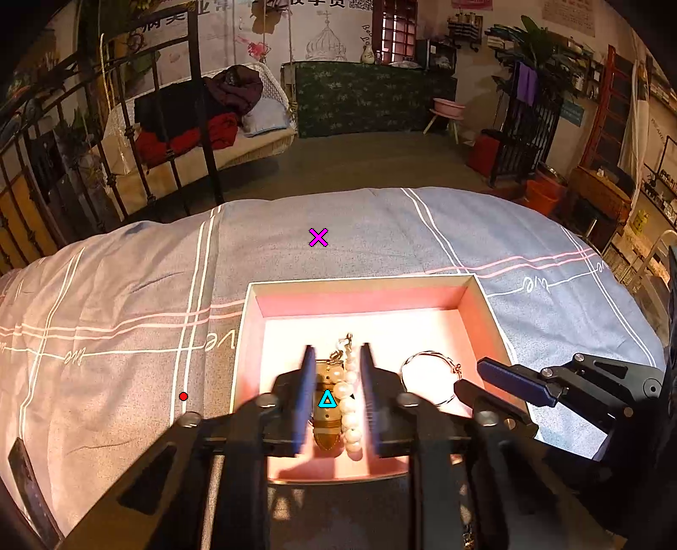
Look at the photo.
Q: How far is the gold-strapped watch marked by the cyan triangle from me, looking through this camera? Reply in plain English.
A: The depth is 140 mm.
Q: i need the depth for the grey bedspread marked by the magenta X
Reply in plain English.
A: Around 321 mm.
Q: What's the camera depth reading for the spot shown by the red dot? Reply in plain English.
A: I'd say 191 mm.
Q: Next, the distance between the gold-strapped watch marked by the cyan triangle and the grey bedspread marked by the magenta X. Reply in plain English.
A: roughly 220 mm
